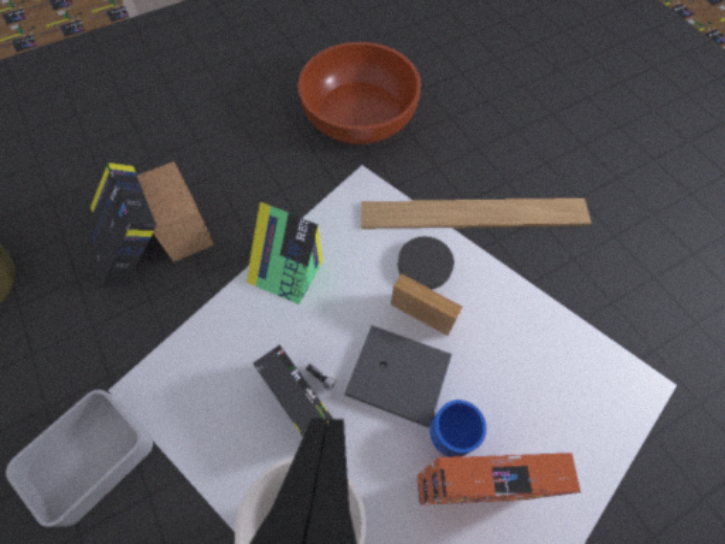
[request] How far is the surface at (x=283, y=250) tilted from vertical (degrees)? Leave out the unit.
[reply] 38
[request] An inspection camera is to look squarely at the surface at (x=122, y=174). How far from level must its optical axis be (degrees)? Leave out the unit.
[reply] 51
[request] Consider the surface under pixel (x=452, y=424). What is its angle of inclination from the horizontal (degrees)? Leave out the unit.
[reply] 0
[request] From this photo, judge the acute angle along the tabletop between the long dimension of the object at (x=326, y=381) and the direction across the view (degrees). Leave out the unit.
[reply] 37
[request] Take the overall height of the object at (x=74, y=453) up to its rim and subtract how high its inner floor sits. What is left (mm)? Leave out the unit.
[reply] 25
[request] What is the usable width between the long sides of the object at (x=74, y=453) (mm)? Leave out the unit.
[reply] 64
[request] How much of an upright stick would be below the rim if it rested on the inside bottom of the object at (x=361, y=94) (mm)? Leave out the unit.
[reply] 42
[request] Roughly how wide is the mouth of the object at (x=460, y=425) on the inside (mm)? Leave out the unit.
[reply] 37
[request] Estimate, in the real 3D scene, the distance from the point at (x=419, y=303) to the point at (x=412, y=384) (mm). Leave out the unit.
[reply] 74
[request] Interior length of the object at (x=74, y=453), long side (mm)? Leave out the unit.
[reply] 88
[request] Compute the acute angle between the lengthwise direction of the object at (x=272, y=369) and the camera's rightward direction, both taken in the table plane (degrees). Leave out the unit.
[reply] 52
